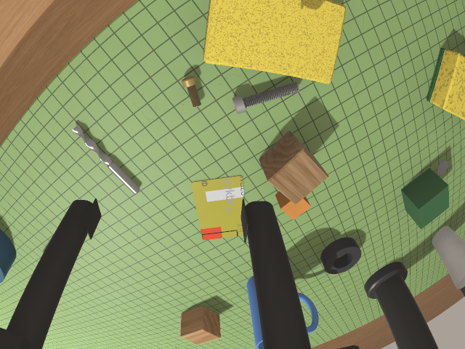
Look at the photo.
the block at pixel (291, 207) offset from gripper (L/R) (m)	right: 0.107
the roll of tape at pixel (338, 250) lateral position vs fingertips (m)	right: 0.197
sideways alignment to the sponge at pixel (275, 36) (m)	right: 0.067
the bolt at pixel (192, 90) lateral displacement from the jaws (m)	right: 0.006
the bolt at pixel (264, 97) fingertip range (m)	0.147
